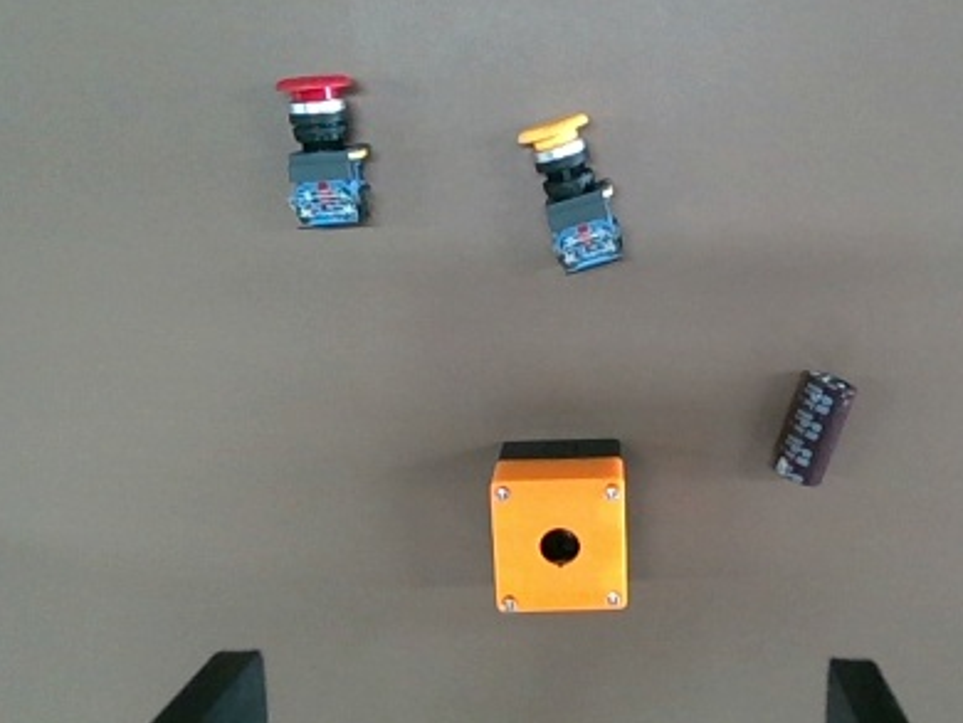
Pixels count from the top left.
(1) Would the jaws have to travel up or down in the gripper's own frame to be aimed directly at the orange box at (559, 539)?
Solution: It's down.
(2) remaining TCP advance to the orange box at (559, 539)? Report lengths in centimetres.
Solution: The orange box at (559, 539) is 37.2cm ahead.
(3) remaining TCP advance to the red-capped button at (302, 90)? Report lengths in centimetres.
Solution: The red-capped button at (302, 90) is 35.0cm ahead.
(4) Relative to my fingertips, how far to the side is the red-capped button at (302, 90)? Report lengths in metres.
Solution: It comes to 0.149m to the left.
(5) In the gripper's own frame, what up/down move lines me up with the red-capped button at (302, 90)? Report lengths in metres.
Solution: Move the gripper 0.147m up.
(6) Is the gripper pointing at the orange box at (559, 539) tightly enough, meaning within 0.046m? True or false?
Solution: false
